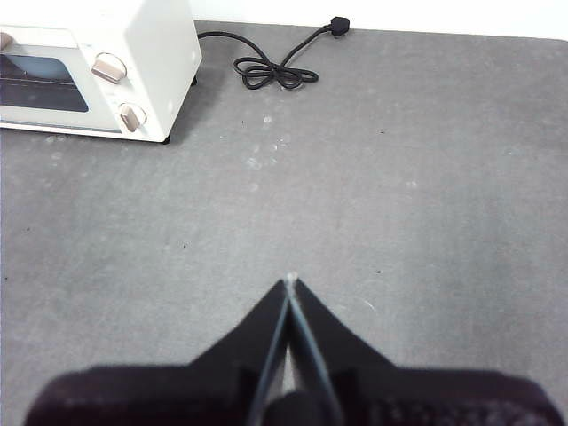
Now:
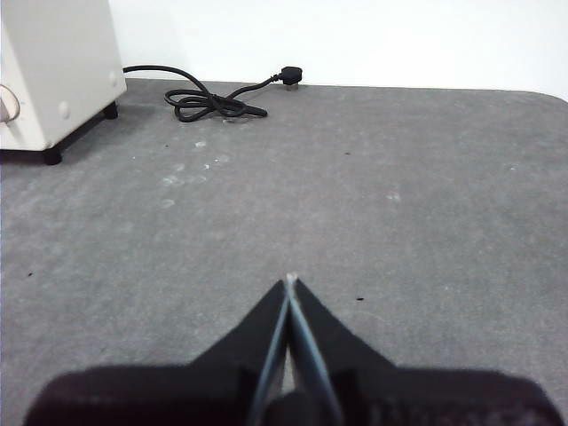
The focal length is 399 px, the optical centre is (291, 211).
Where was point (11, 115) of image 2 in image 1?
[141, 122]
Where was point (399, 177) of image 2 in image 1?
[419, 161]
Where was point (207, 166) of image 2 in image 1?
[275, 147]
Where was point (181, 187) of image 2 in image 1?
[260, 171]
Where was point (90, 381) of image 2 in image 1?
on the gripper
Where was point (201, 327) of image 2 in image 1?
hidden
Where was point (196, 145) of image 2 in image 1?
[264, 120]
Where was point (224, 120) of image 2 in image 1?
[283, 87]
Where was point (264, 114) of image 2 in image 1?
[316, 79]
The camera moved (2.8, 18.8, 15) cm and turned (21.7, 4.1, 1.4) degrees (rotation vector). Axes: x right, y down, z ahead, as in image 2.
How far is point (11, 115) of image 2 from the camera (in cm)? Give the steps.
Same point in image 1: (141, 122)
Lens distortion: small
With the camera's turn undone = (141, 122) rotated by (-21.7, -4.1, -1.4) degrees = (109, 279)
Disparity in y = 279 - 115 = 164 px
Pixels from centre = 279 - 211 = 68 px
Depth = (focal length · move down - pixels from centre · move ahead) / disparity = (399 · 18.8 - 68 · 15) / 164 = (7501.2 - 1020) / 164 = 6481.2 / 164 = 39.5 cm
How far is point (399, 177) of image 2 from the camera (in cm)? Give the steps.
Same point in image 1: (419, 161)
Lens distortion: small
With the camera's turn undone = (419, 161) rotated by (-21.7, -4.1, -1.4) degrees = (391, 311)
Disparity in y = 311 - 177 = 134 px
Pixels from centre = 311 - 211 = 100 px
Depth = (focal length · move down - pixels from centre · move ahead) / disparity = (399 · 18.8 - 100 · 15) / 134 = (7501.2 - 1500) / 134 = 6001.2 / 134 = 44.8 cm
